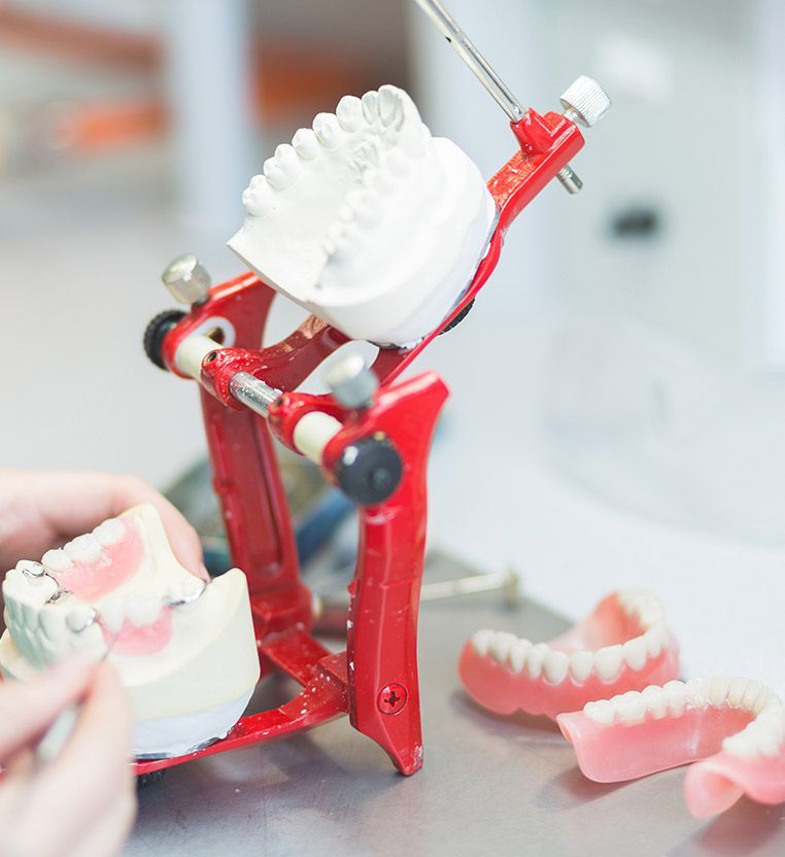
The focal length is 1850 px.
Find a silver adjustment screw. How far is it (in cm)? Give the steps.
Pixel: (584, 114)
Endpoints: (568, 193), (589, 77)
Span in the image = sqrt((589 - 568)**2 + (193 - 77)**2) = 118 px
Actual span ~ 3.3 cm
Distance from the camera = focal length * actual span / span in the image = 1850 * 3.3 / 118 = 51.7 cm
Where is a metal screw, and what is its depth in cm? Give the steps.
Pixel: (352, 382)
Endpoints: (340, 361), (368, 407)
Span in the image = sqrt((368 - 340)**2 + (407 - 361)**2) = 54 px
Actual span ~ 1.3 cm
Distance from the camera = focal length * actual span / span in the image = 1850 * 1.3 / 54 = 44.5 cm
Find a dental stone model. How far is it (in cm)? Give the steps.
Pixel: (369, 219)
Endpoints: (253, 176), (476, 265)
Span in the image = sqrt((476 - 253)**2 + (265 - 176)**2) = 240 px
Actual span ~ 6.2 cm
Distance from the camera = focal length * actual span / span in the image = 1850 * 6.2 / 240 = 47.8 cm
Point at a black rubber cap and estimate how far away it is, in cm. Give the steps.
Pixel: (370, 471)
Endpoints: (353, 500), (387, 440)
Span in the image = sqrt((387 - 353)**2 + (500 - 440)**2) = 69 px
Actual span ~ 1.7 cm
Distance from the camera = focal length * actual span / span in the image = 1850 * 1.7 / 69 = 45.6 cm
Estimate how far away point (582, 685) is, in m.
0.53
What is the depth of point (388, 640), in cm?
48.8
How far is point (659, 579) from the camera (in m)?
0.63
